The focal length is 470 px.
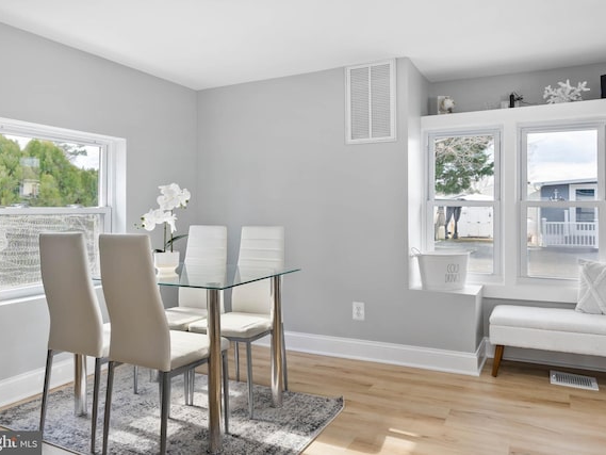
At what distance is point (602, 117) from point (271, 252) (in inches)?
107

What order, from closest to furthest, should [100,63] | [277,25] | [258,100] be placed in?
[277,25]
[100,63]
[258,100]

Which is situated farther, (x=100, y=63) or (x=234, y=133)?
(x=234, y=133)

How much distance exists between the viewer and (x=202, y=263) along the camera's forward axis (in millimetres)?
3404

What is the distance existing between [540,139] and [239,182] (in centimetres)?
264

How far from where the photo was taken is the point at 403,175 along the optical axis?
3.69 m

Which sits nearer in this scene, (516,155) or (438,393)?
(438,393)

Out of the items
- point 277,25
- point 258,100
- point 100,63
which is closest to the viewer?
point 277,25

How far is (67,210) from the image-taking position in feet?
11.4

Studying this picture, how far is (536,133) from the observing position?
3796 millimetres

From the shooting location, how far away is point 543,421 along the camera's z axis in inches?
104

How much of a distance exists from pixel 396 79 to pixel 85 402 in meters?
3.13

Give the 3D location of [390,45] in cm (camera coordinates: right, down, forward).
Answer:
(64, -134, 341)

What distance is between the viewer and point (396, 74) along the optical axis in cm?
368

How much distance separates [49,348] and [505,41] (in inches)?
139

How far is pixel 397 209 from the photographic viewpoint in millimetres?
3709

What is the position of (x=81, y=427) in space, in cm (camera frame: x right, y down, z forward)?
(-124, 112, 262)

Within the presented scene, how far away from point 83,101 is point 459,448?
132 inches

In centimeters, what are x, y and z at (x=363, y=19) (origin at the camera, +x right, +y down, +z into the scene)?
(39, -132, 295)

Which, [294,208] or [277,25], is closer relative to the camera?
[277,25]

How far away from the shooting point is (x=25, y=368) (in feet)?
10.2

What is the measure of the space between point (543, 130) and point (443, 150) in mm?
798

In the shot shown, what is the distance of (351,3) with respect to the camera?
2.72 meters
